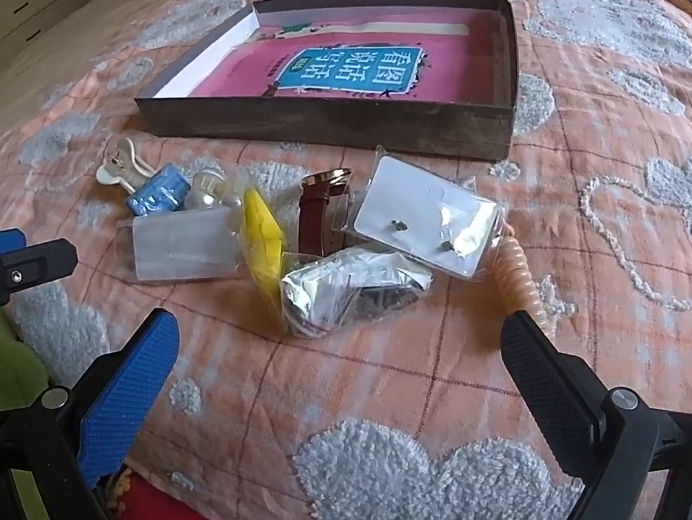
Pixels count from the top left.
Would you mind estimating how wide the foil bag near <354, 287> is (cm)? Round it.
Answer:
3
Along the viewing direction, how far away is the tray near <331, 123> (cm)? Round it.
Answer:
26
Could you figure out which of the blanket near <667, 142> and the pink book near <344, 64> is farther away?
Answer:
pink book
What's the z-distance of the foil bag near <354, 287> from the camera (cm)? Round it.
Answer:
17
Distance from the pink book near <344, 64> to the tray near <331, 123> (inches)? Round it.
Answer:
4
